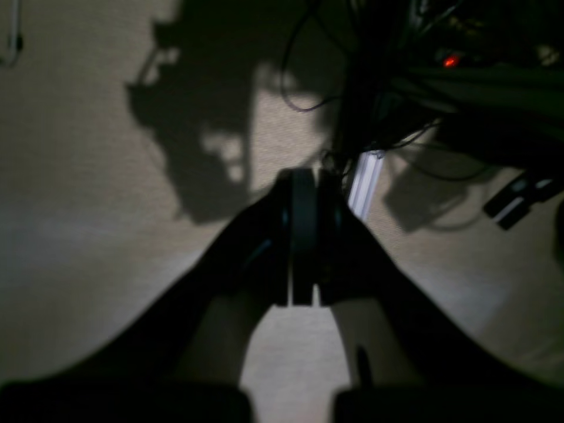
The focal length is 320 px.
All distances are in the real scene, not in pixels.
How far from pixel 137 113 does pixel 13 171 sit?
0.246 meters

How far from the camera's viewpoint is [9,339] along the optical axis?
72.1cm

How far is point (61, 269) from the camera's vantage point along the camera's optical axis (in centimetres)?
66.0

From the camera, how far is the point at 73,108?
21.53 inches

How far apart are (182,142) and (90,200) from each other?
8.08 inches

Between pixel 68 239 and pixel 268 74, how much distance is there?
0.489 metres

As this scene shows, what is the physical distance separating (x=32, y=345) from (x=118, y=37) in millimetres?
676

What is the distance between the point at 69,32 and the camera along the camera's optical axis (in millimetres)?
505

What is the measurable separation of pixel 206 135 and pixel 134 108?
0.401 ft

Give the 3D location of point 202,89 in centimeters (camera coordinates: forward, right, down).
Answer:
(54.0, -13.1, -20.3)

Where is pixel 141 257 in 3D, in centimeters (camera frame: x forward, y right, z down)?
(65.6, -28.0, 9.1)

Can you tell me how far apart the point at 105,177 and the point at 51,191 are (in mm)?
101

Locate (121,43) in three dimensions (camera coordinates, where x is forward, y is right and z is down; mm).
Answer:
(514, -249, -261)

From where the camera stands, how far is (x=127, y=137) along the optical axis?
0.568m

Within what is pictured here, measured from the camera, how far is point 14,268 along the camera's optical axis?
0.656 m

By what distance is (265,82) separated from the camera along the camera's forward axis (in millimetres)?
538

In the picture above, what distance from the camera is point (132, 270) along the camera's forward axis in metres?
0.667

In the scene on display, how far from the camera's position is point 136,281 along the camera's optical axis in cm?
67.7
